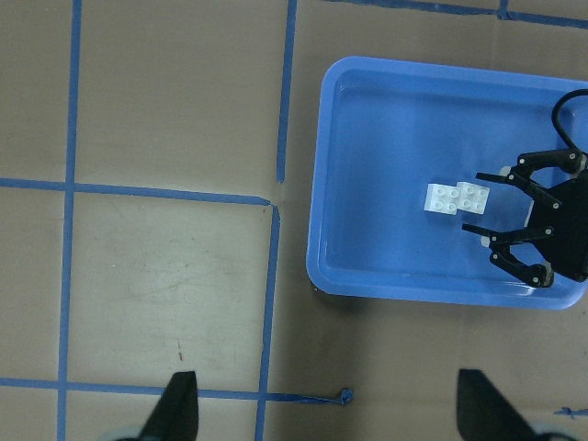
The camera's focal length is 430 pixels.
The left/right gap between the gripper fingers and the white block at [442, 199] measures 154 mm to the right.
To point straight at the white block at [442, 199], the robot's hand shifts in its camera picture up.
The remaining forward travel before the fingers are even with the white block at [442, 199] is 343 mm.
